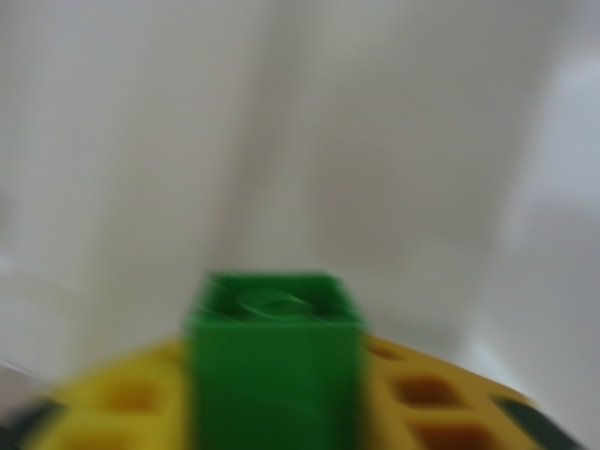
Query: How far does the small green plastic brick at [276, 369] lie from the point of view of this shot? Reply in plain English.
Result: It's roughly 6.9 centimeters from the lens.
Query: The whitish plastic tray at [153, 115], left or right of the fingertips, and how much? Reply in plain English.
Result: From here, 4.8 centimeters left.
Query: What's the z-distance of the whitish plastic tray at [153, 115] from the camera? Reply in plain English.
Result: 15.6 centimeters from the camera.
